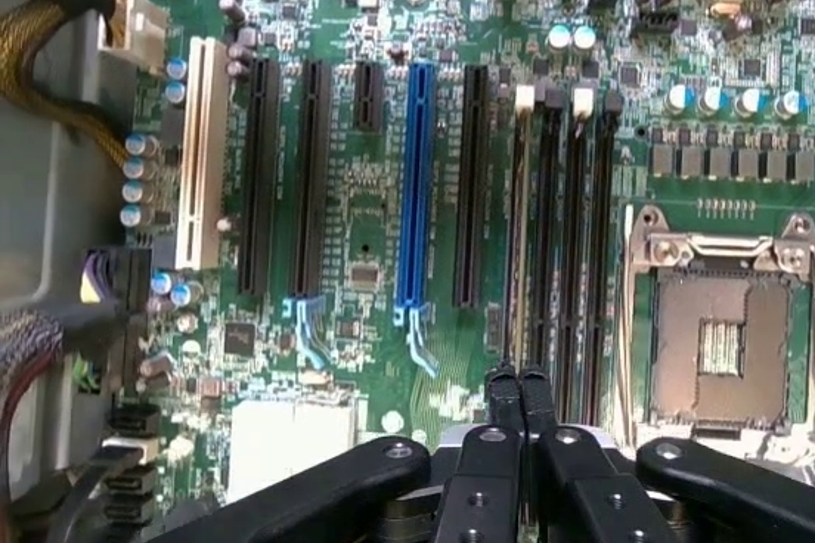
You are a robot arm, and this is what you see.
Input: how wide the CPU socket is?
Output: Width-wise, the CPU socket comes in at 4.8 centimeters.
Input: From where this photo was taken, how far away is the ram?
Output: The range from the camera to the ram is 21.7 centimeters.
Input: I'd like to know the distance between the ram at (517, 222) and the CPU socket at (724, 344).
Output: The Euclidean distance from the ram to the CPU socket measures 8.9 centimeters.
